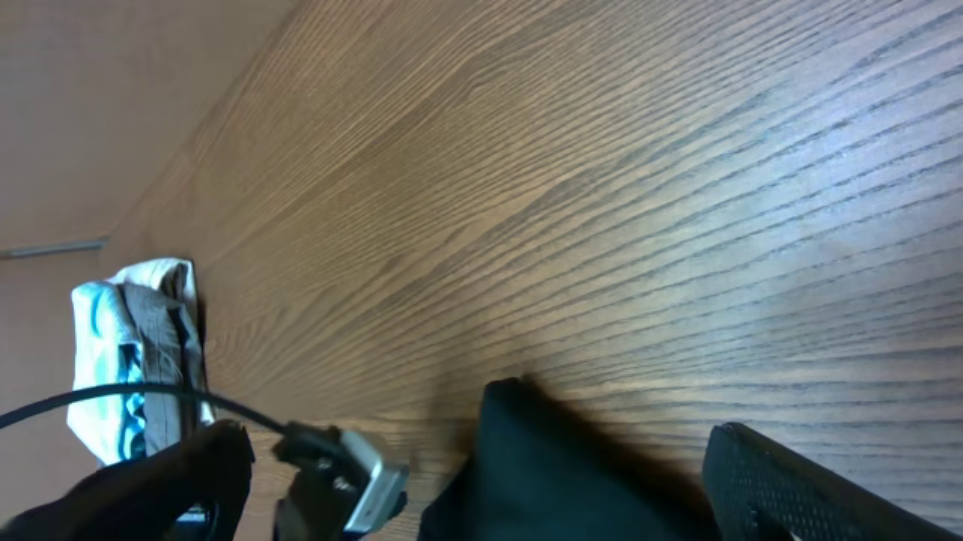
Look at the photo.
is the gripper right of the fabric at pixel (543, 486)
no
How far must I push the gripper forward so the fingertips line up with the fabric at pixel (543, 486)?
13 cm
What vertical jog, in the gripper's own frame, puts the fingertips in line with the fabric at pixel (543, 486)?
16 cm down
